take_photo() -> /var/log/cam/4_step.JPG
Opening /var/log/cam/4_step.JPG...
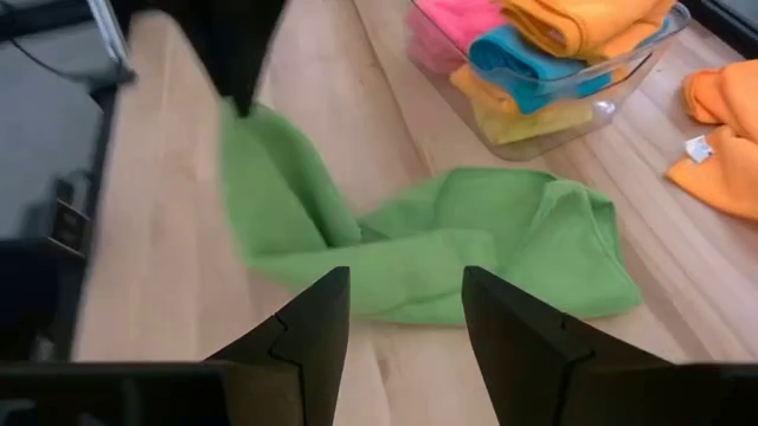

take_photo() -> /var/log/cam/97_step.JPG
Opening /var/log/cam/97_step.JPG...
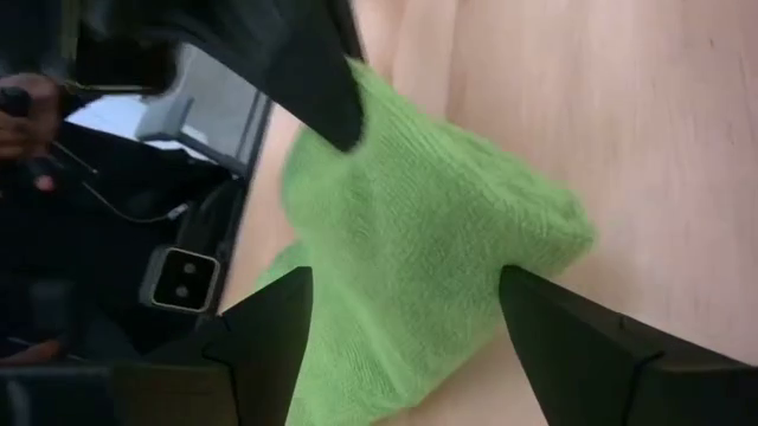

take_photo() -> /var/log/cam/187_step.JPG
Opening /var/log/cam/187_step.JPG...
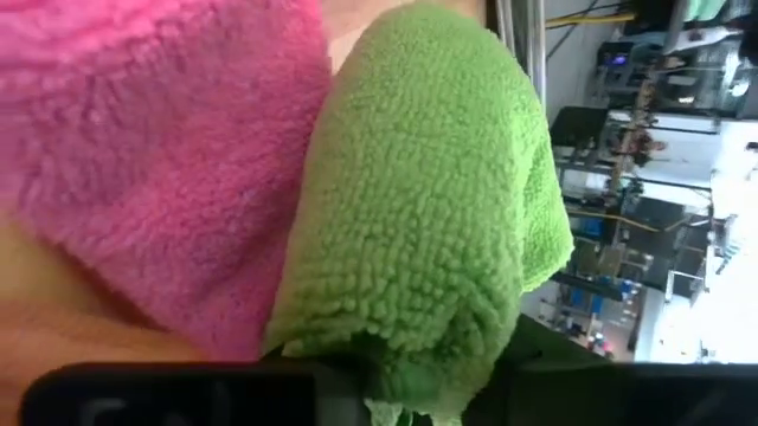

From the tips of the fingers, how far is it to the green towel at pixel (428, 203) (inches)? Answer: 1.4
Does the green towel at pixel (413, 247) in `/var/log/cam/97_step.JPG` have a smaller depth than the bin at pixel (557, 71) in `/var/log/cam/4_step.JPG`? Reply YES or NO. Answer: YES
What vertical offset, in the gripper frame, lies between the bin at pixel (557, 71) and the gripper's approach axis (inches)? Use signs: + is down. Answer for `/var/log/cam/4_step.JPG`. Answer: -2.2
